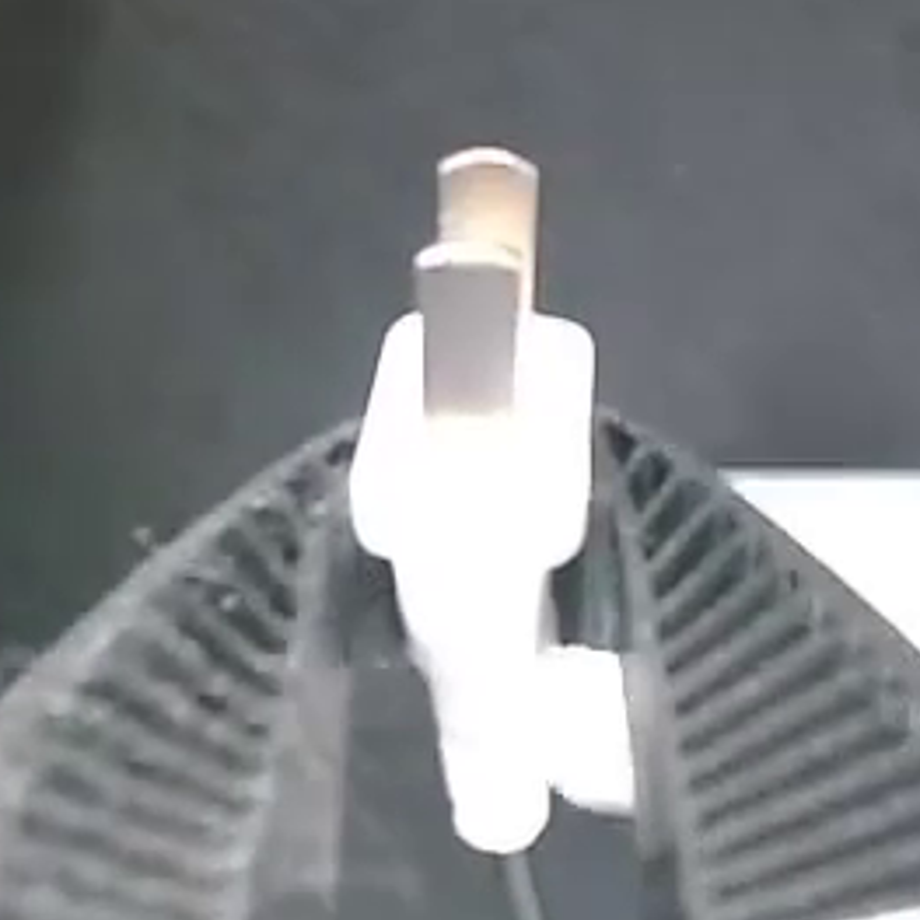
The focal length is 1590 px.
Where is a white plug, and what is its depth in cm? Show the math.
Pixel: (466, 487)
Edges: (349, 482), (585, 514)
Size in pixels = √((585 - 349)² + (514 - 482)²) = 238 px
Actual size ≈ 1.8 cm
Distance = focal length × actual size / size in pixels = 1590 × 1.8 / 238 = 12.0 cm
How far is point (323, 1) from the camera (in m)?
0.172
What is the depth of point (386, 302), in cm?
17.0
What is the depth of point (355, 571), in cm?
11.2
